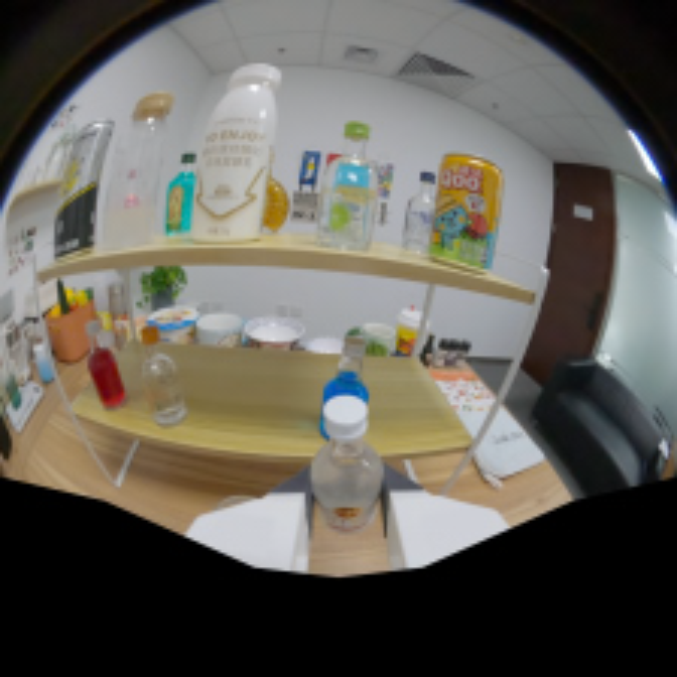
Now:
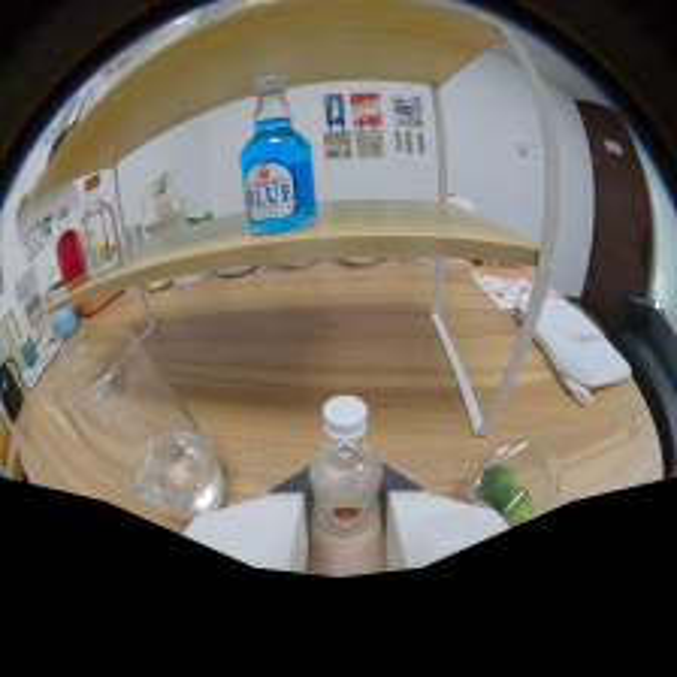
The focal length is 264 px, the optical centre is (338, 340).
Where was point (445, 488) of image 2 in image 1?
hidden
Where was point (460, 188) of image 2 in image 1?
hidden
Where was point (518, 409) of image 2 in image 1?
[448, 496]
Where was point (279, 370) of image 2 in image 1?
[290, 474]
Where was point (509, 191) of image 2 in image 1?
hidden
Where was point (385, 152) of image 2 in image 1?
hidden
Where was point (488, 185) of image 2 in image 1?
hidden
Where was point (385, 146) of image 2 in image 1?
hidden
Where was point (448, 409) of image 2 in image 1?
hidden
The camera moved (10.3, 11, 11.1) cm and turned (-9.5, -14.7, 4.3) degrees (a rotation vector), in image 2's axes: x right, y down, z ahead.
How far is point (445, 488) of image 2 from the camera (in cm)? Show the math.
Same point in image 1: hidden, so can't triangulate
Estimated depth: about 15.9 cm
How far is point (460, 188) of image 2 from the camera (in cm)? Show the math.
Same point in image 1: hidden, so can't triangulate
Estimated depth: about 154.6 cm
